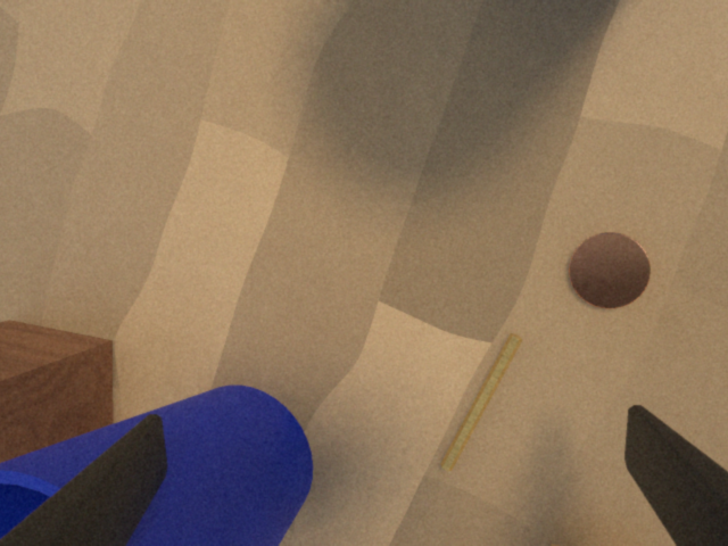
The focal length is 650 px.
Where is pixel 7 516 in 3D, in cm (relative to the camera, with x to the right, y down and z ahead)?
(-9.3, 6.3, 17.2)

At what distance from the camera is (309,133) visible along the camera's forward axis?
199 millimetres

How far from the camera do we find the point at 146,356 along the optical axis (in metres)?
0.234

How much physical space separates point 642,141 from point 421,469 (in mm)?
116

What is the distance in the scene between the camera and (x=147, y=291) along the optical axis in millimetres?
230

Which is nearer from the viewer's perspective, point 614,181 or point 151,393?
point 614,181

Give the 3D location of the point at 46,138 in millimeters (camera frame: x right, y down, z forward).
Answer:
(-113, -48, 234)

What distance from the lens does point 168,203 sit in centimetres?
22.1

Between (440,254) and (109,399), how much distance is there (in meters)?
0.135

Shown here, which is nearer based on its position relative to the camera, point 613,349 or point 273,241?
point 613,349

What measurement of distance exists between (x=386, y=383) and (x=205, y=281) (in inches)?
2.77

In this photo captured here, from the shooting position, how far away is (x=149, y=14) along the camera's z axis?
0.695 ft

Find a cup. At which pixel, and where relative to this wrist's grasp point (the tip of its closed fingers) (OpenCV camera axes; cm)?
(203, 495), offset (-4.5, 1.7, 1.4)

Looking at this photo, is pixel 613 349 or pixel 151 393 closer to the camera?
pixel 613 349

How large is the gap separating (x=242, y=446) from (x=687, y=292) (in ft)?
0.418

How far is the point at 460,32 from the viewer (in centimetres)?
17.9

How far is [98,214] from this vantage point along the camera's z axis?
23.2 cm

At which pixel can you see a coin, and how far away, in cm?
(610,270), 17.3 cm

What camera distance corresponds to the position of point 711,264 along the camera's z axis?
16.6cm
